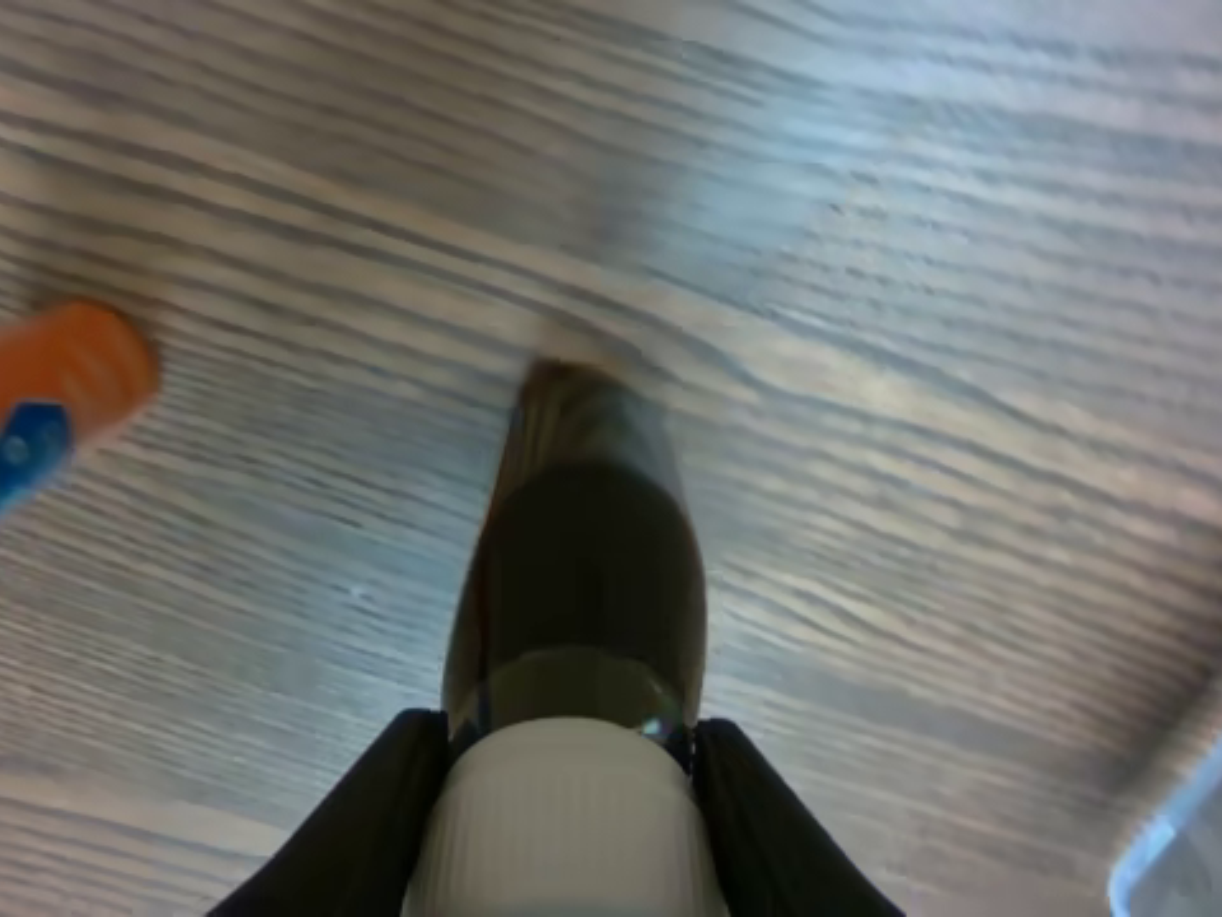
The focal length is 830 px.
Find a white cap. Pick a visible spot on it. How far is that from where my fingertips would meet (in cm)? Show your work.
Where the fingertips would meet: pixel (555, 753), depth ≈ 9.5 cm
White cap: pixel (563, 836), depth ≈ 6.5 cm
Ahead = object depth - fingertip depth = 6.5 - 9.5 = -3.0 cm
Right of the fingertips ≈ 0.1 cm
Down from the fingertips ≈ -0.4 cm
Total distance = √(ahead² + right² + down²) = √((-3.0)² + 0.1² + (-0.4)²) = 3.0 cm
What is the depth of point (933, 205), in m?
0.146
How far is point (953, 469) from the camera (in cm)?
16.5
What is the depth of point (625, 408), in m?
0.162
